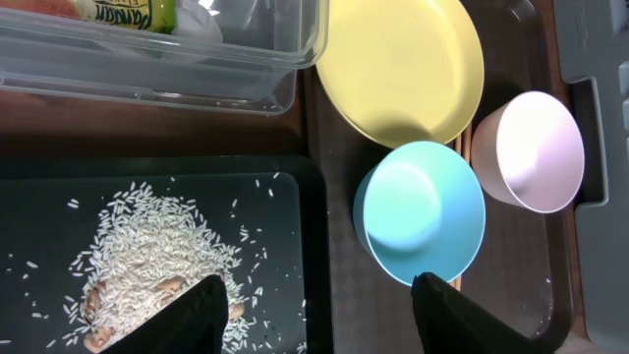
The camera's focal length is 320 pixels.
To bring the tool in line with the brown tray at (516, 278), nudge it right.
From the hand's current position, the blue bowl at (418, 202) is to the right.
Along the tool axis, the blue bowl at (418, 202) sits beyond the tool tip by 19.4cm.
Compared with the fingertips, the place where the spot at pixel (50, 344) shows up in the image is lower.
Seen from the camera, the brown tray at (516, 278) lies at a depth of 34.6cm.
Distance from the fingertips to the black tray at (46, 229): 21.9cm.
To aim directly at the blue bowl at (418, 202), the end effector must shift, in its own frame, down.
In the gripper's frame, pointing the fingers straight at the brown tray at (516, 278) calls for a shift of 21.9cm to the right and 18.0cm down.
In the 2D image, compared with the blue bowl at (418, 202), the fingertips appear lower.
